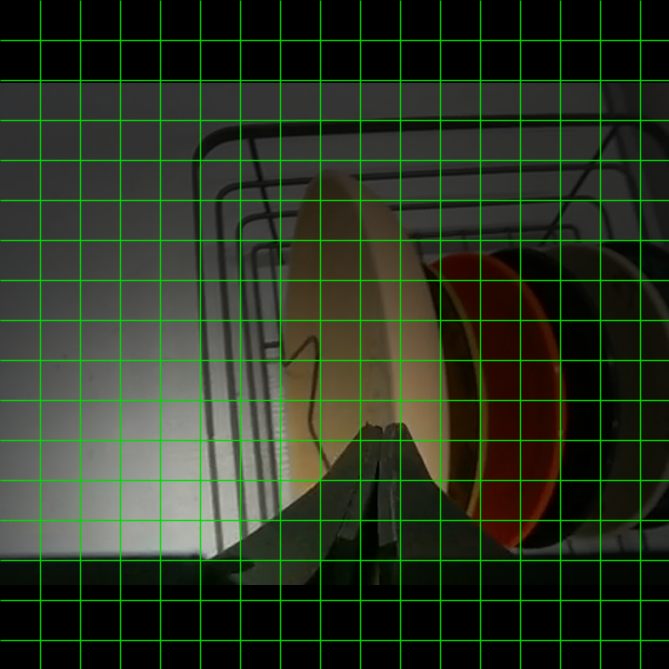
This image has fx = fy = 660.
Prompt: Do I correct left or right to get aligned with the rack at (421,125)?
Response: Right

